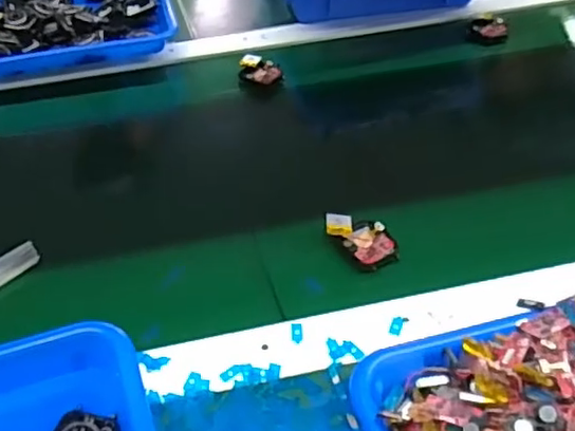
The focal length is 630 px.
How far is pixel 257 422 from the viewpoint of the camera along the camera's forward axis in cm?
38.4

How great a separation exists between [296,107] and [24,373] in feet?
1.739

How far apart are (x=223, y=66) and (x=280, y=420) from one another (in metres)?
0.494

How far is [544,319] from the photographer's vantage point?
37.3 cm

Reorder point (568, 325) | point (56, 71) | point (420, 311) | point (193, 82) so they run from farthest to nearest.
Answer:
point (193, 82)
point (56, 71)
point (420, 311)
point (568, 325)

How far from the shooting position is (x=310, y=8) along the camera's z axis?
29.87 inches

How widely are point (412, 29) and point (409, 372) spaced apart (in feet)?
1.724

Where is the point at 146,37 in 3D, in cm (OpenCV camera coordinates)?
(-15.8, -20.0, 68.8)

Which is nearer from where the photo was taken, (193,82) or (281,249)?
(281,249)

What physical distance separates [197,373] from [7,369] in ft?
0.392

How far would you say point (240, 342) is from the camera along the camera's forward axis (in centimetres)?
42.5

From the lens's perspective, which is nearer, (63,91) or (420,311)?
(420,311)

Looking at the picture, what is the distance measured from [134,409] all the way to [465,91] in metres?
0.633

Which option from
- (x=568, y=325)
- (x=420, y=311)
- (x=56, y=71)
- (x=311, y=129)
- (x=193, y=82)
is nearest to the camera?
(x=568, y=325)

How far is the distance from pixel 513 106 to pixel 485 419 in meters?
1.063

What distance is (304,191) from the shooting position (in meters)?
0.877

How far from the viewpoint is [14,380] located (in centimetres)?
38.9

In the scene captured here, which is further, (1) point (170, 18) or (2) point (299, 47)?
(2) point (299, 47)

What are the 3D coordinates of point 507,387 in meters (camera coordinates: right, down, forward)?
(0.114, 0.089, 0.346)

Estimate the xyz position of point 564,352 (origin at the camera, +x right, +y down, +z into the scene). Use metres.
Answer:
(0.147, 0.072, 0.356)

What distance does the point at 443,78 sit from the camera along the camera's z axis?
821 millimetres

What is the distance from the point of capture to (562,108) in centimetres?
125.2

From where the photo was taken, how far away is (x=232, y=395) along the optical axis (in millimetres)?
396
